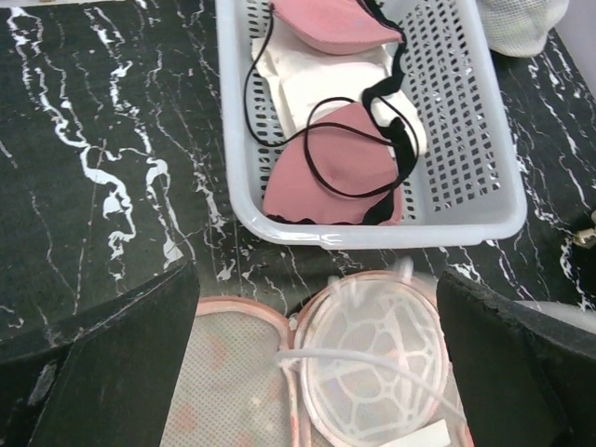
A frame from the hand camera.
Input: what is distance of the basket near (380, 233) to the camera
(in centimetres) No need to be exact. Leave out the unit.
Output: 29
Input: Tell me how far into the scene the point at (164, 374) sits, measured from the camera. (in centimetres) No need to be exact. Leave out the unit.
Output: 12
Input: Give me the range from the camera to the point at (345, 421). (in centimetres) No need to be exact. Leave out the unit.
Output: 33
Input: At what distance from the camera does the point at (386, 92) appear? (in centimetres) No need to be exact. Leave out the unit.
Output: 40
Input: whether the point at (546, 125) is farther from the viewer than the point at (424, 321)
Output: Yes
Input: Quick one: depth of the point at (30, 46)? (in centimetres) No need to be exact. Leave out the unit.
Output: 36
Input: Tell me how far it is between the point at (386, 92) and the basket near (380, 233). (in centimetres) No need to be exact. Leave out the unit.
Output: 18
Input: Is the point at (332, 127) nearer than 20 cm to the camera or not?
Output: No
